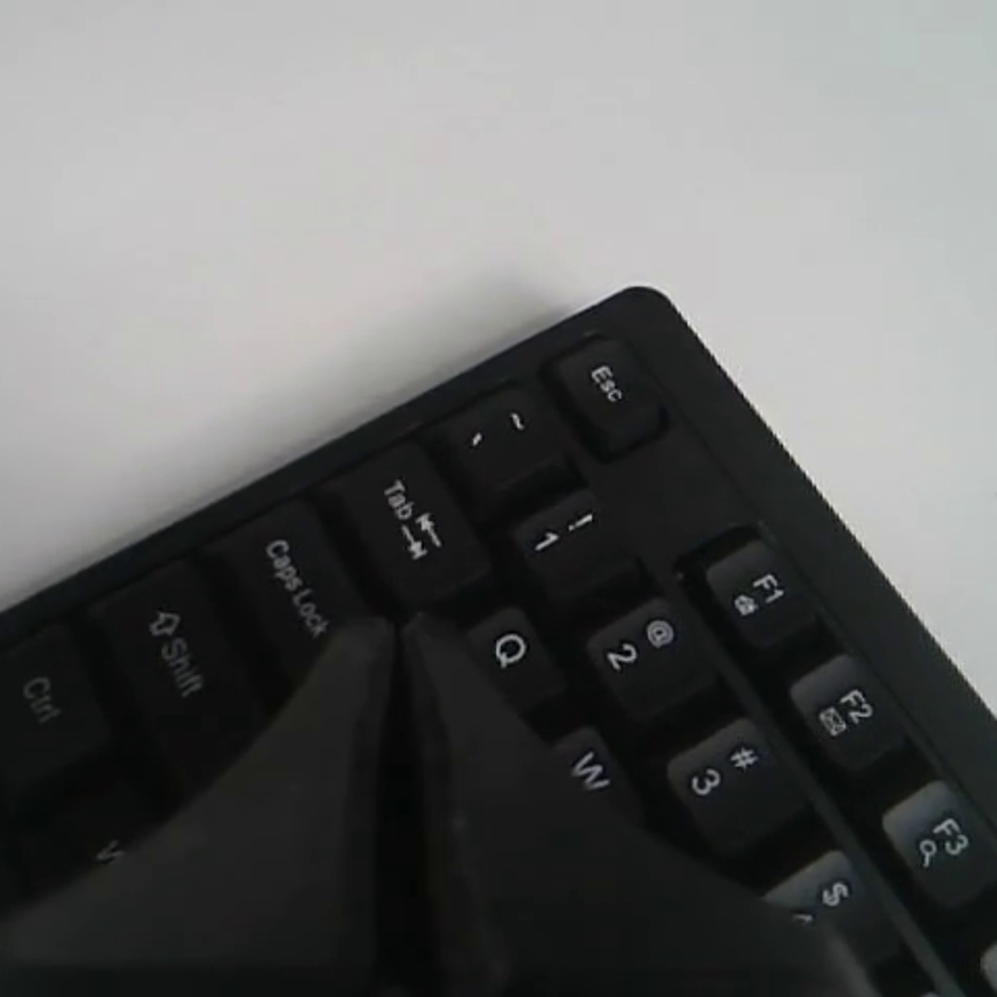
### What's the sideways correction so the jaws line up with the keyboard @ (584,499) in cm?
right 3

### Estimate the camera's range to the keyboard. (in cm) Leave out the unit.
15

